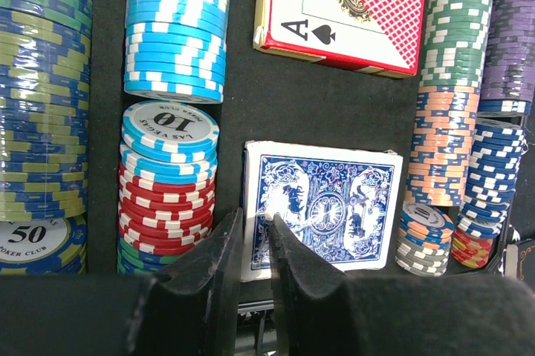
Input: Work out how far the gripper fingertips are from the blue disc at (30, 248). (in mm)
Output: about 89 mm
